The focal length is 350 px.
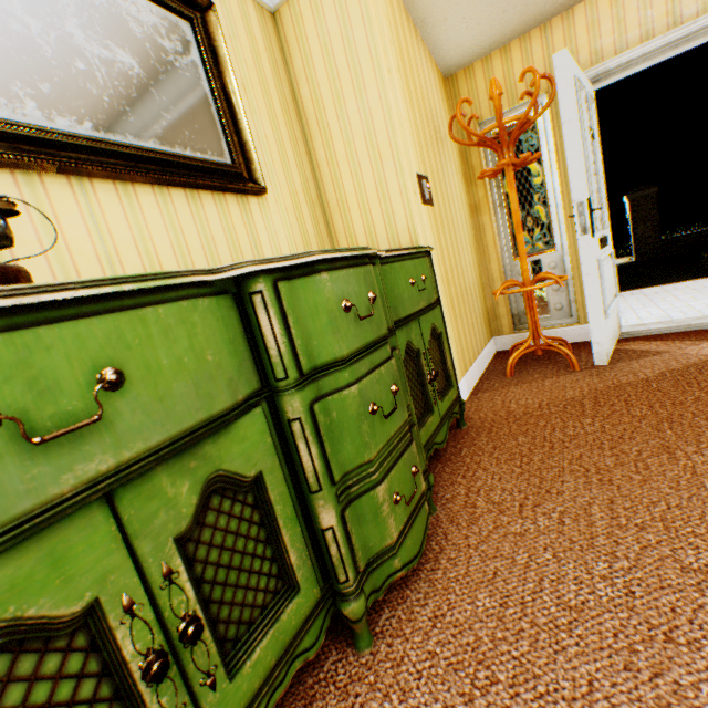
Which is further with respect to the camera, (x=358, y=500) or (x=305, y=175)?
(x=305, y=175)

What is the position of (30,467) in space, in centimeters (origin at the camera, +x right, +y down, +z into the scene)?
(-47, 16, 51)

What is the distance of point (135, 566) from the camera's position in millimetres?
646

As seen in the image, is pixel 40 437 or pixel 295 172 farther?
pixel 295 172

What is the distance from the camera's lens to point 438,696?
92cm

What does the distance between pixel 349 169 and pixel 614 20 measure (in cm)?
252

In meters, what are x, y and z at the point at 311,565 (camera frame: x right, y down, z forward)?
(-0.12, 0.60, 1.00)

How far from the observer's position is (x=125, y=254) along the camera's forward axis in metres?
1.45

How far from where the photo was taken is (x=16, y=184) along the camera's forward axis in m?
1.18

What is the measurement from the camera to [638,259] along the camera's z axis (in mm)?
12617

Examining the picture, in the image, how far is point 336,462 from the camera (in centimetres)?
103

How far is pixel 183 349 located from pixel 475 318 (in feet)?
10.1

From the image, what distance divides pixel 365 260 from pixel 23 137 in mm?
1214

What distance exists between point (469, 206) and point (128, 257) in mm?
3297

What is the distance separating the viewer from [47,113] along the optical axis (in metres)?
1.26

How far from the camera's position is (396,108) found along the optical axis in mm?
2320

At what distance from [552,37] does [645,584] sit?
3985mm

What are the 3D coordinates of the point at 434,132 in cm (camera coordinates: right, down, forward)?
(67, -186, 297)

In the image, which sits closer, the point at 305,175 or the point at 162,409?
the point at 162,409

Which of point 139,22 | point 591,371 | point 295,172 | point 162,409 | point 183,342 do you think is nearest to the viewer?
point 162,409

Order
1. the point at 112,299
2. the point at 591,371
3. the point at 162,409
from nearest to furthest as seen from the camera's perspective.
the point at 112,299, the point at 162,409, the point at 591,371

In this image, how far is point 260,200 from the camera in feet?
6.96

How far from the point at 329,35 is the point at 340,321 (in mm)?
2314
